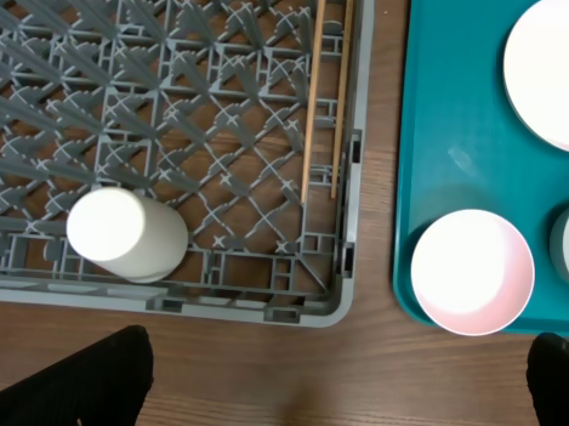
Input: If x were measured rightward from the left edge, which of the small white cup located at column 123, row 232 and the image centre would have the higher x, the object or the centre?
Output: the centre
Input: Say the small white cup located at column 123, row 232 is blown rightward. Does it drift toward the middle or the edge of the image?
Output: the middle
